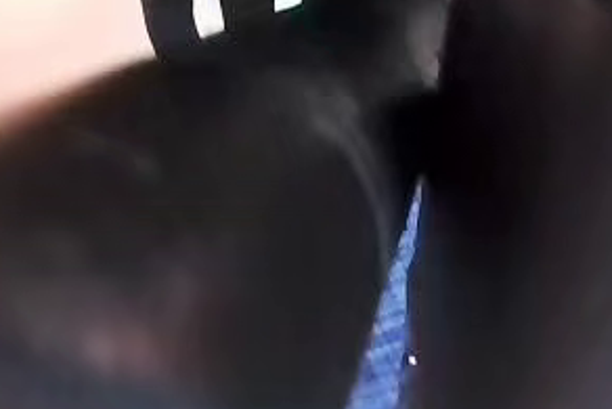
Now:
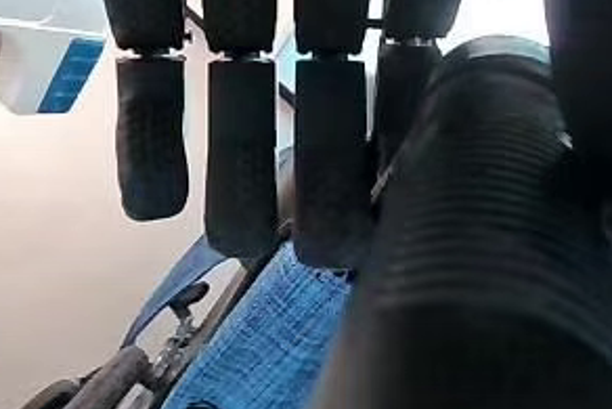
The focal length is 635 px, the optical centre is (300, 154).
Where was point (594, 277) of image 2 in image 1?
on the gripper
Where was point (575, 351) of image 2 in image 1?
on the gripper
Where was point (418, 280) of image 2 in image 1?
on the gripper
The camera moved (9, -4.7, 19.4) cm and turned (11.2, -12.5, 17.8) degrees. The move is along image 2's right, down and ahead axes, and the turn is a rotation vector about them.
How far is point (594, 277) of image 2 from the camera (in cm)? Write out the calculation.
Match in image 1: it moves with the camera, so can't triangulate
Estimated depth ≈ 5.9 cm
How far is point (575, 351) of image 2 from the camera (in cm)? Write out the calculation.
Match in image 1: it moves with the camera, so can't triangulate
Estimated depth ≈ 5.0 cm
